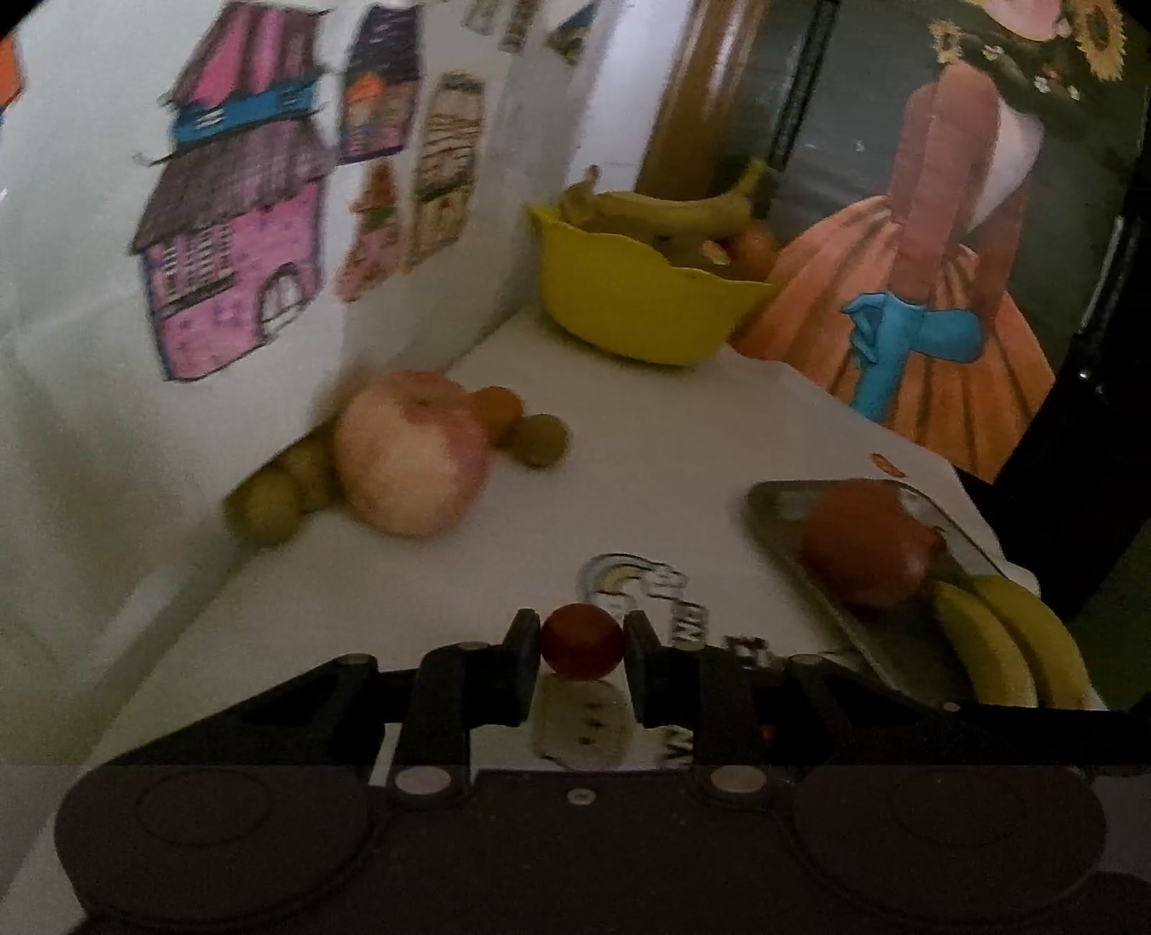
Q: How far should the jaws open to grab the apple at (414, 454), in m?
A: 0.060 m
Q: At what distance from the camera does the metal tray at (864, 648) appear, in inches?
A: 8.4 in
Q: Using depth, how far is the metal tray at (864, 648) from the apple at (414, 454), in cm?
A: 20.8 cm
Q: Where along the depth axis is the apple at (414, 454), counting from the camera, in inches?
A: 7.1 in
